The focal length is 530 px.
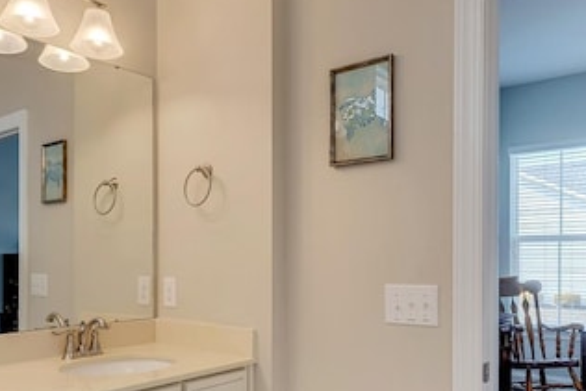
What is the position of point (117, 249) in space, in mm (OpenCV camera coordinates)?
(-705, 221, 2085)

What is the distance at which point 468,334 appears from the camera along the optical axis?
152 centimetres

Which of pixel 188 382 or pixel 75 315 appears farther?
pixel 75 315

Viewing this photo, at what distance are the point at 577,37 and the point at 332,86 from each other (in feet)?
10.5

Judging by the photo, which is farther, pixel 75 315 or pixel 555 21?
pixel 555 21

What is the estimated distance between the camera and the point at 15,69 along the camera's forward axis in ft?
6.00

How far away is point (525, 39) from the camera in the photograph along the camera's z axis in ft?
14.2

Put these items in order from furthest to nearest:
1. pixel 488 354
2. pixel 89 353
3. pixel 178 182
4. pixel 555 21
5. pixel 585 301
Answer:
pixel 585 301
pixel 555 21
pixel 178 182
pixel 89 353
pixel 488 354

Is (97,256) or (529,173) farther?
(529,173)

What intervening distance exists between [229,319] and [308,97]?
0.85m

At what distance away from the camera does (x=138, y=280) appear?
2124mm

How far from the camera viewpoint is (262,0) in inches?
78.9

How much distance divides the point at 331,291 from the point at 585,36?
3.49 metres

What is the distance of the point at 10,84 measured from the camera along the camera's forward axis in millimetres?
1813

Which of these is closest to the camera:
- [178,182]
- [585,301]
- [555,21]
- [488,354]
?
[488,354]

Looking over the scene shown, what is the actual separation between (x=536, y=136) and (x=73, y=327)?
4743 mm

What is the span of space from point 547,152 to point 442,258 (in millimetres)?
4174

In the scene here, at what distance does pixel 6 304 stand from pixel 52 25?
37.6 inches

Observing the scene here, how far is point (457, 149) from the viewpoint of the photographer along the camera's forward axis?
1608 mm

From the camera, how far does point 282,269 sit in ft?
6.28

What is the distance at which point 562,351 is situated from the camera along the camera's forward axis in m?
4.82

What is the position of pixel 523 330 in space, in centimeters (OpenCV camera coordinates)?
(192, 115, 448)

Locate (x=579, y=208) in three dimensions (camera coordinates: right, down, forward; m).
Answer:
(2.57, 0.15, 5.03)
